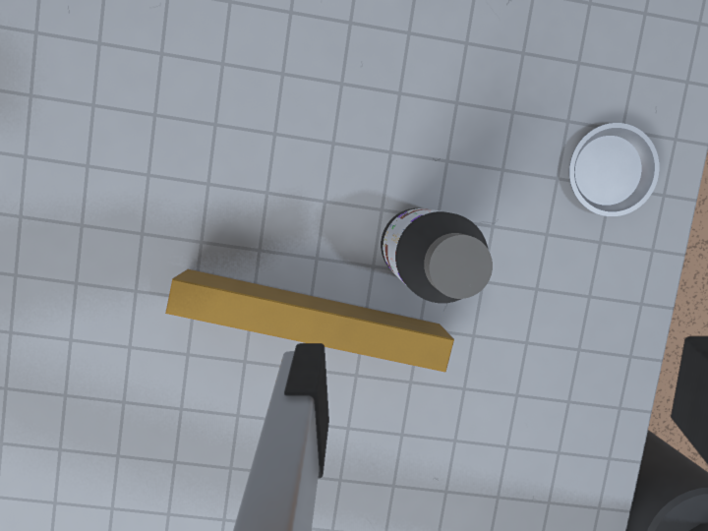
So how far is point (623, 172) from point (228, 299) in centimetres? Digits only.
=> 27.1
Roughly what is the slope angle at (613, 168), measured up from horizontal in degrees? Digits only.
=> 0
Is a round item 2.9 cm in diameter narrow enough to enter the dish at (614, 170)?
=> yes
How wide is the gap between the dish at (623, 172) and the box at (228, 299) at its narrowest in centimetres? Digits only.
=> 12.1
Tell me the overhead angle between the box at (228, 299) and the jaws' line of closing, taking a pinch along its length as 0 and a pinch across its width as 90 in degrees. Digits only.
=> 15
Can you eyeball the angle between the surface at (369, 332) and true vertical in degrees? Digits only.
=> 90
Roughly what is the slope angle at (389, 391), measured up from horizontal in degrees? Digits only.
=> 0
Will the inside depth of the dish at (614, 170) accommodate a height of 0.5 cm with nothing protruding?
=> yes
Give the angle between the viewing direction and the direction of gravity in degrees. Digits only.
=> 8
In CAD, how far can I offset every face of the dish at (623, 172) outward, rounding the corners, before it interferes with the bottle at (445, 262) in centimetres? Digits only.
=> 8.3
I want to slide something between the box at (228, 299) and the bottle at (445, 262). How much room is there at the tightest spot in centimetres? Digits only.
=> 2.5
